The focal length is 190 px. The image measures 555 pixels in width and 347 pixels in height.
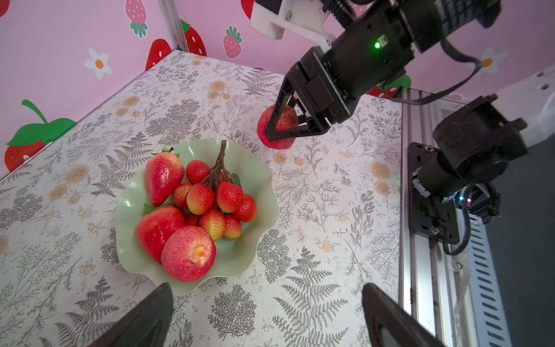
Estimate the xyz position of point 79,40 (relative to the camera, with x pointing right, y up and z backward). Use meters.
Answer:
(-0.420, 0.288, -0.427)

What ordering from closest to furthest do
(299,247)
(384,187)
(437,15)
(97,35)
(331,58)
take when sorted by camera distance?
(437,15) < (331,58) < (299,247) < (384,187) < (97,35)

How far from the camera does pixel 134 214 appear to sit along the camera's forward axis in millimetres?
278

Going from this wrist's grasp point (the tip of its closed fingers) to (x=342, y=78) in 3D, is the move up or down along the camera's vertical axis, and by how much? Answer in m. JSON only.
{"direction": "up", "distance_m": 0.142}

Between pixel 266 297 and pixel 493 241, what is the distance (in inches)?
14.45

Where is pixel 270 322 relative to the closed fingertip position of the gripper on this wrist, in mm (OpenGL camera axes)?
(1, -123, -161)

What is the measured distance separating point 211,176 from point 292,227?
5.91 inches

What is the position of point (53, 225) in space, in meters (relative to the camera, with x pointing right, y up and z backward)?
(-0.364, -0.070, -0.325)

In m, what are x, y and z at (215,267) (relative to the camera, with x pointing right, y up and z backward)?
(-0.068, -0.102, -0.242)

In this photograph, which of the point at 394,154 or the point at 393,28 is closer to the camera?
the point at 393,28

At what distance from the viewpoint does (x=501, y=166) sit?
242 mm

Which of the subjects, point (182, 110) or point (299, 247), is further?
point (182, 110)

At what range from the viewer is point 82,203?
0.345 metres

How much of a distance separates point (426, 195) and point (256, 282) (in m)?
0.318

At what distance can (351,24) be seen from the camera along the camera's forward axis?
17.6 centimetres

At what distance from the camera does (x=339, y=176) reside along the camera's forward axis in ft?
1.228

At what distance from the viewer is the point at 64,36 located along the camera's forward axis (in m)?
0.405

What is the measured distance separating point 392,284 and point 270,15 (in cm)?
34.7

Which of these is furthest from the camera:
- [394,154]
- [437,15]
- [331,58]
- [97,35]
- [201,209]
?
[97,35]

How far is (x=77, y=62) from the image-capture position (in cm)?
43.4

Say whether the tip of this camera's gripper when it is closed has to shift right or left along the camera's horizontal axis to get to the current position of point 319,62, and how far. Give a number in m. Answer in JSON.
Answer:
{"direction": "right", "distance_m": 0.045}

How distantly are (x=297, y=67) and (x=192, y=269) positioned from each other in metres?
0.218

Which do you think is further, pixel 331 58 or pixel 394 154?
pixel 394 154

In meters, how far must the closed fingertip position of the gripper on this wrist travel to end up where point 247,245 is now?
0.173

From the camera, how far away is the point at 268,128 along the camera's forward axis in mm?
252

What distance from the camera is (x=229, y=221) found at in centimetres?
28.9

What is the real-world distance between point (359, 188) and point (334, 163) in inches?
2.58
